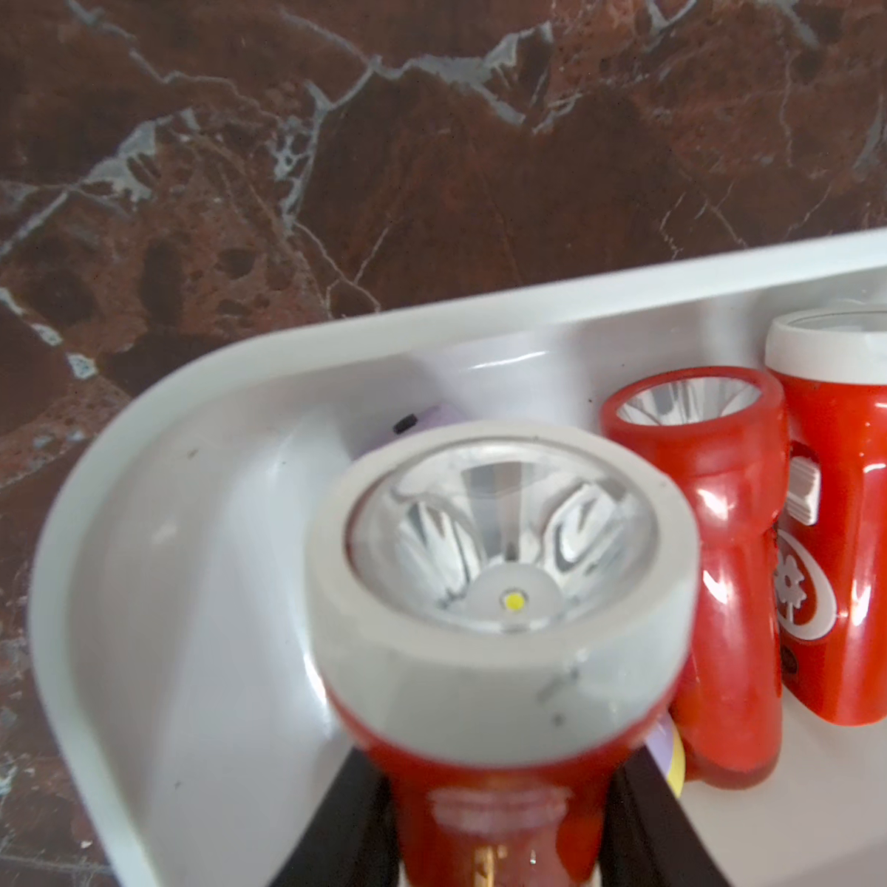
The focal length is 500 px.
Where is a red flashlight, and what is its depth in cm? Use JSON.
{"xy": [715, 438], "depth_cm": 11.4}
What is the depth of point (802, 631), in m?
0.150
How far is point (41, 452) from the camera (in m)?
0.127
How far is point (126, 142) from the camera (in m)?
0.116
